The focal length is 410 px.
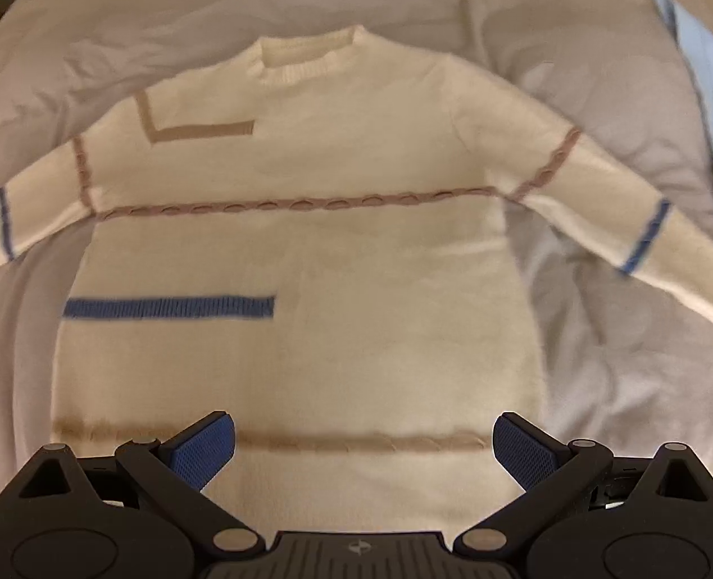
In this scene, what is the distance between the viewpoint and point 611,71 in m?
0.403

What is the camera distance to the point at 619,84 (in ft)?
1.318

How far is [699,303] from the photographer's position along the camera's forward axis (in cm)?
33.5

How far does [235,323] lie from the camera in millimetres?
343

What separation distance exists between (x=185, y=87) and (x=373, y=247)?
356mm

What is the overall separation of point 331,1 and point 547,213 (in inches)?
17.51

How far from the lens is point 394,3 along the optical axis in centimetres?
52.1

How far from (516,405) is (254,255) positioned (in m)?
0.260

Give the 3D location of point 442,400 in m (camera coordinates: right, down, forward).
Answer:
(0.067, 0.085, 0.315)

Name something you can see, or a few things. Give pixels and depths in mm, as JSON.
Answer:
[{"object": "bed", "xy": [618, 335], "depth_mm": 338}]

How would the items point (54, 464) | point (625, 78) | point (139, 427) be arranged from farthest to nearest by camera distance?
point (625, 78)
point (139, 427)
point (54, 464)

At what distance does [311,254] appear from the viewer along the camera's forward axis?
1.226 ft

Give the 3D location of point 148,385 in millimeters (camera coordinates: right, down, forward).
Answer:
(-177, 79, 320)

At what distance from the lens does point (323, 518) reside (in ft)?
0.946

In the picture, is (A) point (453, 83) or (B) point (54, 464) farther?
(A) point (453, 83)

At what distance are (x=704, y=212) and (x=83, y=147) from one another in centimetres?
81.3

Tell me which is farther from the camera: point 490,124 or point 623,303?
point 490,124

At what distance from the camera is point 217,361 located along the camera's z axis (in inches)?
12.96
